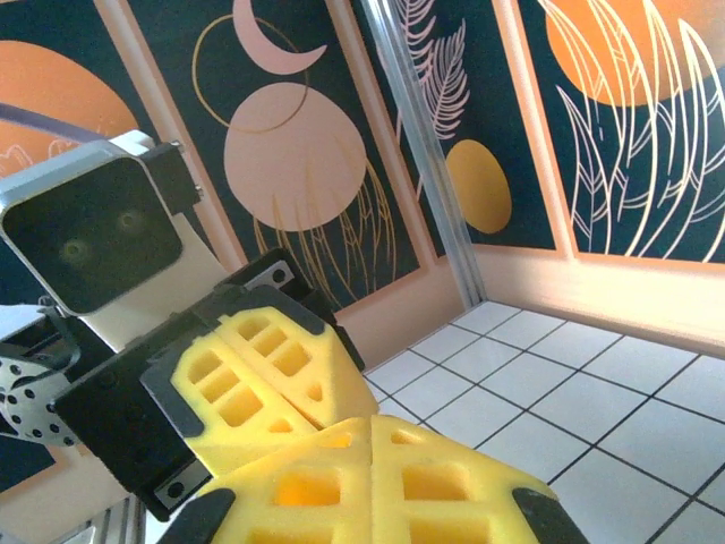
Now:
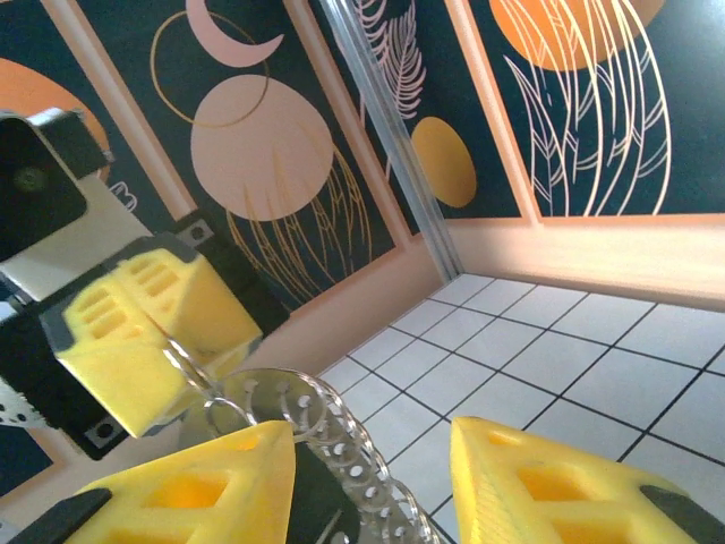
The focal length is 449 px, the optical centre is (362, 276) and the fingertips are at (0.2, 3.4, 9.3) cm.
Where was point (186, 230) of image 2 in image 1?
[267, 272]
